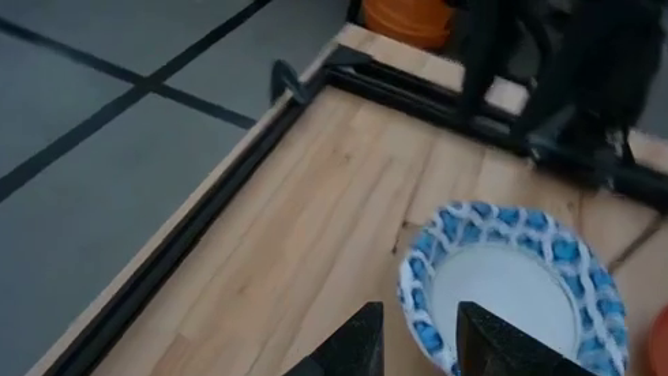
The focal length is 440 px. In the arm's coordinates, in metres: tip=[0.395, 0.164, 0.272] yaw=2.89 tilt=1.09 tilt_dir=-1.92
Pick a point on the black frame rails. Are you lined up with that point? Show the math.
Black frame rails: pixel (173, 251)
Where the gripper would land if it went straight down: below the image
Offset right in the image ~ -0.169 m
Offset up in the image ~ 0.212 m
Image right, in the arm's axes = (cos(yaw), sin(yaw)) = (cos(2.89), sin(2.89)) = (-0.969, 0.249)
Image up, in the arm's axes = (-sin(yaw), cos(yaw)) = (-0.249, -0.969)
Move = offset right * image right + offset up * image up = -0.169 * (-0.969, 0.249) + 0.212 * (-0.249, -0.969) = (0.111, -0.248) m
New position = tip + move = (0.395, 0.164) + (0.111, -0.248) = (0.506, -0.084) m
Length of the move = sqrt(0.111**2 + (-0.248)**2) = 0.272 m
Lined up (within 0.02 m)? 0.272 >= 0.02, so no
